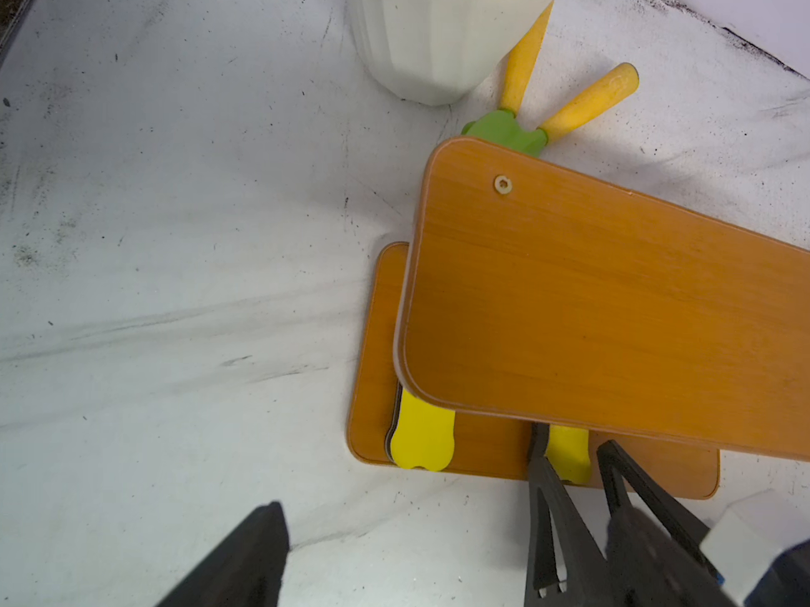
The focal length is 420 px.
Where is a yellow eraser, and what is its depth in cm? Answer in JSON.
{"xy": [419, 444], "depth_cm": 25.1}
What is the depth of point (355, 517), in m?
0.259
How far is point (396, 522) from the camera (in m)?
0.266
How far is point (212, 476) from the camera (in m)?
0.240
